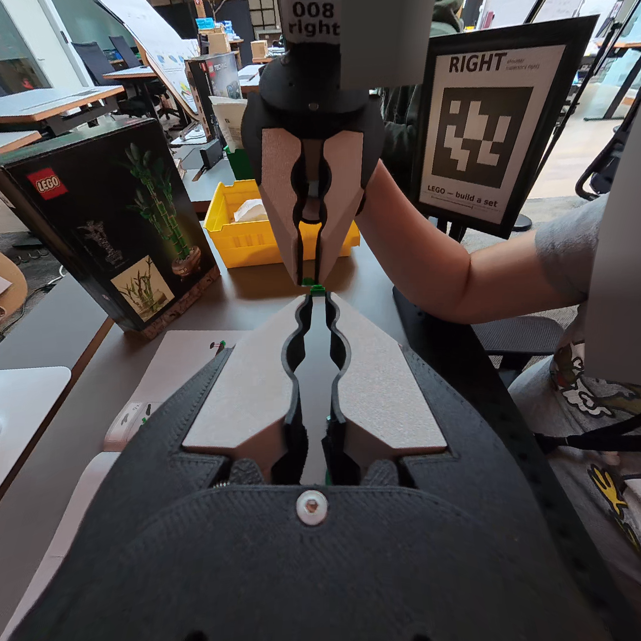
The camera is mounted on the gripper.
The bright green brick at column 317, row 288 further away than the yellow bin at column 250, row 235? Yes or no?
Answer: No.
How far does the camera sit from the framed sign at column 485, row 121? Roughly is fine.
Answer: 48 centimeters.
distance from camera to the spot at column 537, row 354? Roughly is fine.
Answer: 52 centimeters.
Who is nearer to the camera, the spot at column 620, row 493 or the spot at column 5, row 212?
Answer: The spot at column 620, row 493.
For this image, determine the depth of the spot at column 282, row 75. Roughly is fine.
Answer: 17 centimeters.
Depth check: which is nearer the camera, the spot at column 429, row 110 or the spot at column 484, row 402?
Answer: The spot at column 484, row 402.
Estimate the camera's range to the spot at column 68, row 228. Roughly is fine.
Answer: 31 centimeters.
